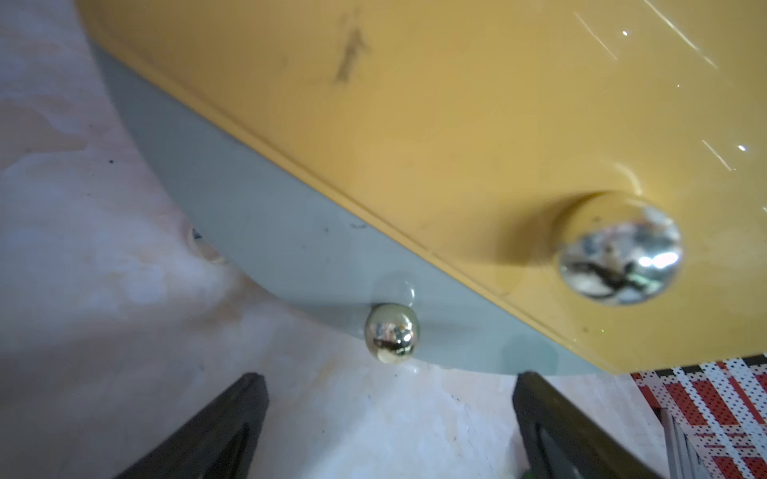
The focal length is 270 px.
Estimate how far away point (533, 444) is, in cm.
8.6
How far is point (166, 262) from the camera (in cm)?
12.4
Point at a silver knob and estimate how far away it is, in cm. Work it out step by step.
Location: (619, 240)
Opposite edges: (618, 193), (618, 304)
Size in the image = 304 - 193 = 111 px
Actual size ≈ 2.2 cm
Depth = focal length · actual size / size in the image = 270 · 2.2 / 111 = 5.4 cm
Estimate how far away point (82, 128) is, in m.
0.13
